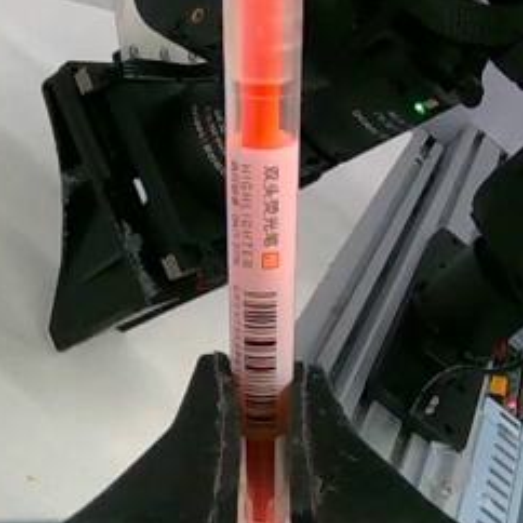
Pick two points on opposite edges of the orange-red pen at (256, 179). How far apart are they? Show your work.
Actual size ≈ 1.0 cm
Edge pixels: (225, 179), (299, 179)
Size in the image = 299 - 225 = 74 px
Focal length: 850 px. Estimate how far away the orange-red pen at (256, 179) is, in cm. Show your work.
Distance from the camera = focal length · actual size / size in the image = 850 · 1.0 / 74 = 11.5 cm
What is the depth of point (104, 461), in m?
0.368
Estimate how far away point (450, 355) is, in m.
0.535
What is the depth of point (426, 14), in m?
0.257
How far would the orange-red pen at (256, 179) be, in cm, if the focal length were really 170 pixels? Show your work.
Distance from the camera = focal length · actual size / size in the image = 170 · 1.0 / 74 = 2.3 cm
